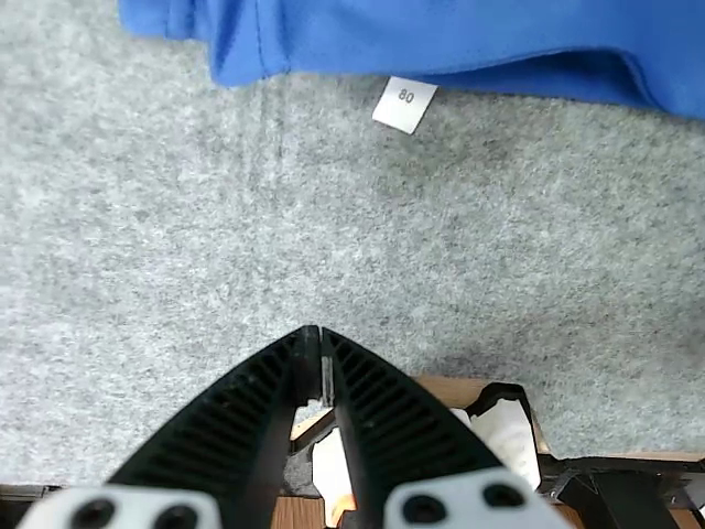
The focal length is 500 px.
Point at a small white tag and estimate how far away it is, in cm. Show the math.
Pixel: (402, 105)
Edges: (383, 92), (425, 112)
Size in the image = sqrt((425 - 383)**2 + (112 - 92)**2) = 47 px
Actual size ~ 1.4 cm
Distance from the camera = focal length * actual size / size in the image = 500 * 1.4 / 47 = 14.9 cm
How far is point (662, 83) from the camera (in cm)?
14.0
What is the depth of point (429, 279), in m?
0.19
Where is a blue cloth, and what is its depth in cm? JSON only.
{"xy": [630, 52], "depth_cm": 12.9}
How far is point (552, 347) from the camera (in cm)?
21.2
